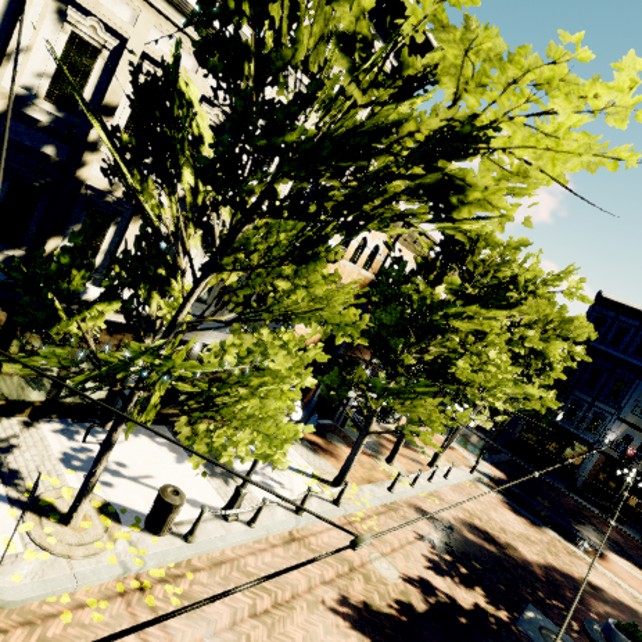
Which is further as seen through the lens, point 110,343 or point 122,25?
point 110,343

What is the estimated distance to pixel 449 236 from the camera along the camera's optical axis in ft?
46.5

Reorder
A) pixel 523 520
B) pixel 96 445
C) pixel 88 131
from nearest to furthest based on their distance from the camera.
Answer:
pixel 88 131 → pixel 96 445 → pixel 523 520

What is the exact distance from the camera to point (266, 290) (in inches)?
342

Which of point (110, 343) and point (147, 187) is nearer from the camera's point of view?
point (147, 187)

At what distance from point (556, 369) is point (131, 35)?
2013cm

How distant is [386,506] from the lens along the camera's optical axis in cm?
1672

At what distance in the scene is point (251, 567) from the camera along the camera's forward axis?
10.2 m

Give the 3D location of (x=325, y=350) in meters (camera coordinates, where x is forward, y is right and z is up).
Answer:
(18.56, 0.10, -1.18)

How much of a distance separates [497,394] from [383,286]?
177 inches

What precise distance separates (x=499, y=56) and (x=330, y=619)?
10.9 meters

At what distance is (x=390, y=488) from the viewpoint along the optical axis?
17723 millimetres

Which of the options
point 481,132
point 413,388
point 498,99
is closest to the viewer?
point 498,99

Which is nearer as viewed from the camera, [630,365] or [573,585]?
[573,585]

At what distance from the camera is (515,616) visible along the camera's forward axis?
47.2ft

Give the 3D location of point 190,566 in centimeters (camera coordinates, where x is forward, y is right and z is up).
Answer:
(932, -277, -513)

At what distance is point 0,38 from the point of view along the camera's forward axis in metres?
7.07

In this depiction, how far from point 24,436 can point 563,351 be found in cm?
2295

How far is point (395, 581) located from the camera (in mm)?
12723

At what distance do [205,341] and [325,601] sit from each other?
284 inches

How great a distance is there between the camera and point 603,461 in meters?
36.0

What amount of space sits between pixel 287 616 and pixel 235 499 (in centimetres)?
271

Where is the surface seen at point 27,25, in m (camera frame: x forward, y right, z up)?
(7.12, -5.17, 5.20)
